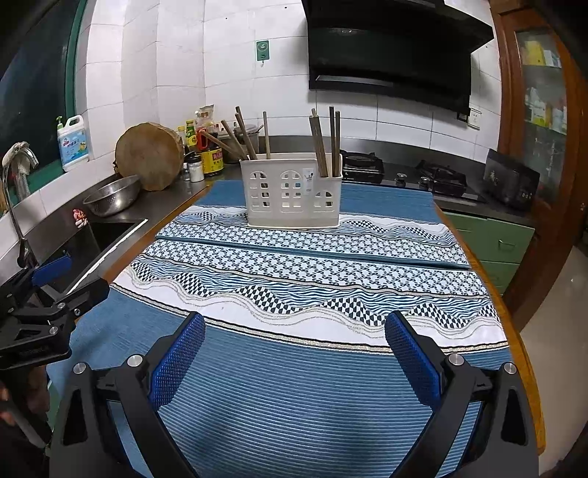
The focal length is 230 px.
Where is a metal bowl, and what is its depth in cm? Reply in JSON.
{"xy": [113, 198], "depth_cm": 60.7}
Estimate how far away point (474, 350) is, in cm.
20.3
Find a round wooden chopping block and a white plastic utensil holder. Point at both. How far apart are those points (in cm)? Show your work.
Round wooden chopping block: pixel (150, 150), depth ≈ 71.6 cm
White plastic utensil holder: pixel (286, 195), depth ≈ 42.6 cm
Gap across the image ≈ 63.8 cm
Depth gap = 71.6 - 42.6 = 29.0 cm
Distance = √(gap across the image² + depth gap²) = √(63.8² + 29.0²) = 70.1 cm
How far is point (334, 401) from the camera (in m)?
0.187
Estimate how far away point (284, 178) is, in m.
0.403
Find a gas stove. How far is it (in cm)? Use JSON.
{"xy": [440, 179], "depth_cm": 83.5}
